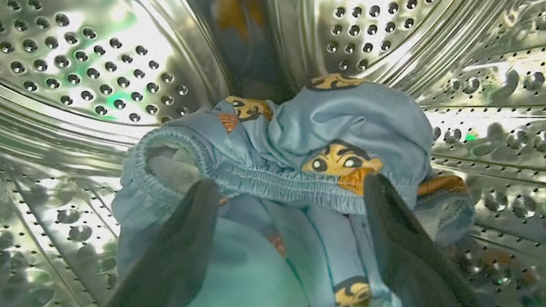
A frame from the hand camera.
<question>Is the clothes seen at (348, 121) more than 88 mm from where the picture was taken?</question>
<answer>yes</answer>
<question>Is the spot at (485, 231) more than 100 mm from where the picture was taken?</question>
<answer>yes</answer>
<question>Is the spot at (305, 19) more than 500 mm from where the picture was taken?</question>
<answer>no</answer>
<question>Is the spot at (160, 7) more than 400 mm from where the picture was taken?</question>
<answer>no</answer>
<question>Is the spot at (205, 95) more than 200 mm from where the picture was taken?</question>
<answer>yes</answer>
<question>Is the spot at (354, 10) more than 200 mm from where the picture was taken?</question>
<answer>yes</answer>
<question>What's the distance to the spot at (332, 208) from the camera position (mm)? No need to be exact.</question>
<answer>I'd estimate 136 mm.</answer>
